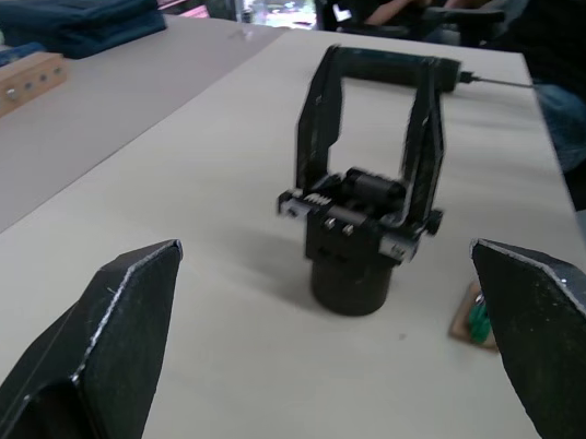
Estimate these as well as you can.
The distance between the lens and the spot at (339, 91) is 213 millimetres.
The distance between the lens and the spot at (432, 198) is 208 millimetres.
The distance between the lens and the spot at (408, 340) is 233 millimetres.
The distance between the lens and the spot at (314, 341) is 229 millimetres.
